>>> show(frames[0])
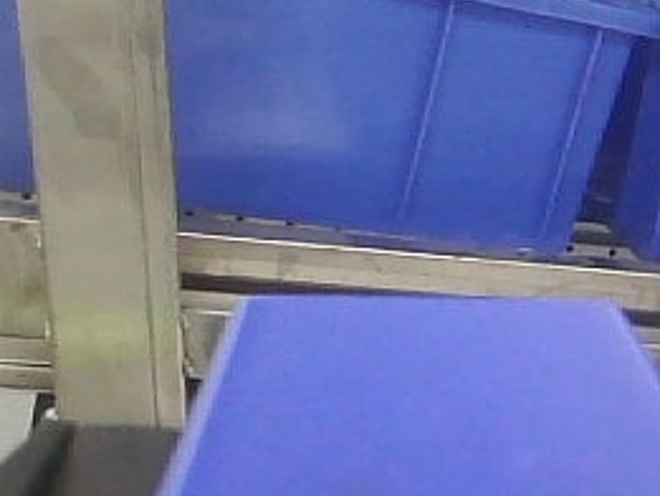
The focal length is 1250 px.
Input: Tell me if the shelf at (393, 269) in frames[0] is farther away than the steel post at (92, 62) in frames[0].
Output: yes
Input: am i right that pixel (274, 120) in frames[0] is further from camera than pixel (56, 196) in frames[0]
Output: yes
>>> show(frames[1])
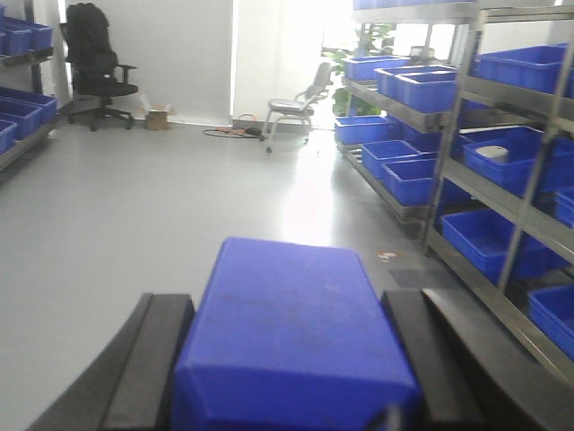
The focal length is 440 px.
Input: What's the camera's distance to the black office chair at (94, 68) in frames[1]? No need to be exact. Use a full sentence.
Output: The black office chair at (94, 68) in frames[1] lies at roughly 412 cm from the camera.
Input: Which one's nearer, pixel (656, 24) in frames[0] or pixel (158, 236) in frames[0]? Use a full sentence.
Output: For pixel (656, 24) in frames[0] versus pixel (158, 236) in frames[0], closer to the camera is pixel (158, 236) in frames[0].
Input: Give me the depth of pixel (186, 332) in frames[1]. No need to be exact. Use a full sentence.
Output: Along the camera's viewing axis, pixel (186, 332) in frames[1] is 9 cm out.
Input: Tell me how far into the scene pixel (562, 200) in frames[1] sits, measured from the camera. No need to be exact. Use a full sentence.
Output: Along the camera's viewing axis, pixel (562, 200) in frames[1] is 147 cm out.
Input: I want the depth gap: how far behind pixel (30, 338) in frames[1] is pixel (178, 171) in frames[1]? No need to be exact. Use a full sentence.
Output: The front-to-back separation from pixel (30, 338) in frames[1] back to pixel (178, 171) in frames[1] is 184 cm.
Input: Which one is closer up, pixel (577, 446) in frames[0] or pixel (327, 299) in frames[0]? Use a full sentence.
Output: Of pixel (577, 446) in frames[0] and pixel (327, 299) in frames[0], the lower depth value goes to pixel (577, 446) in frames[0].
